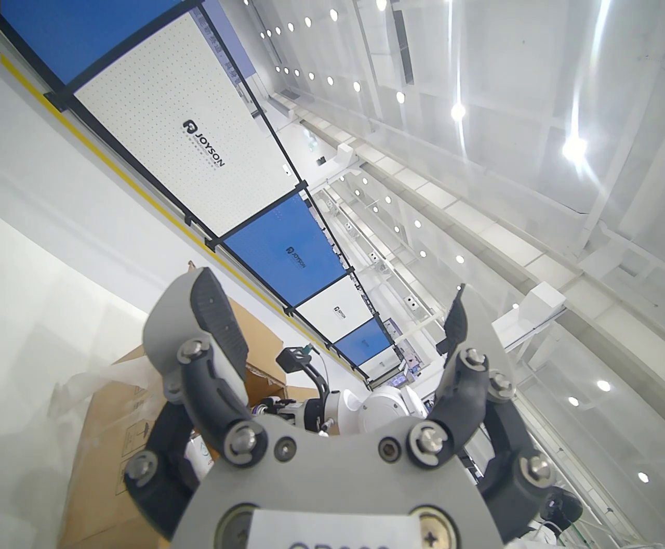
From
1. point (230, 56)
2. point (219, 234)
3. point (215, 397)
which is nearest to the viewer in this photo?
point (215, 397)

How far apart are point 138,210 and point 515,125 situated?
18.797 ft

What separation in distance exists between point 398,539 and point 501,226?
708.1 centimetres

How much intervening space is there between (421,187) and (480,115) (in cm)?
234.0

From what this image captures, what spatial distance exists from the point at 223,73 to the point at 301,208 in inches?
51.00

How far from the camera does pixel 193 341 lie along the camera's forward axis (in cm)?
7.6

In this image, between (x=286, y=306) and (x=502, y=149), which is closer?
(x=286, y=306)

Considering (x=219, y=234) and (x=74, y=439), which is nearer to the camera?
(x=74, y=439)

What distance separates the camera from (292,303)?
11.769ft

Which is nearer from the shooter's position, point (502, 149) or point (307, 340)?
point (307, 340)

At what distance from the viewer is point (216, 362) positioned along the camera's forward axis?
76mm

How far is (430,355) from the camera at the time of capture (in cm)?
687.3

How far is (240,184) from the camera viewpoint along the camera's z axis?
229.3 centimetres

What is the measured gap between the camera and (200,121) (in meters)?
1.878

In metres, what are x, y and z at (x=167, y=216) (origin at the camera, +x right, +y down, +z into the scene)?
(-1.455, -0.492, 2.043)

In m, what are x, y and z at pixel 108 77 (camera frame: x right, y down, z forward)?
(-1.555, -1.326, 1.507)

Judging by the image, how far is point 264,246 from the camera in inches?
110.87

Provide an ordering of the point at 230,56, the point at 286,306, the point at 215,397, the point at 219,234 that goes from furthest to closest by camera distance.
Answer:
the point at 286,306
the point at 219,234
the point at 230,56
the point at 215,397

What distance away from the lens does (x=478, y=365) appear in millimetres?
81

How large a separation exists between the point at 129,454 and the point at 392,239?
8380mm

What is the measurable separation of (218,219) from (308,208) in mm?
935

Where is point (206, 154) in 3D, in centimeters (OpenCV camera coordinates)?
(-111.2, -101.1, 202.8)

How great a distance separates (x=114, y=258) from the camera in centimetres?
130.8
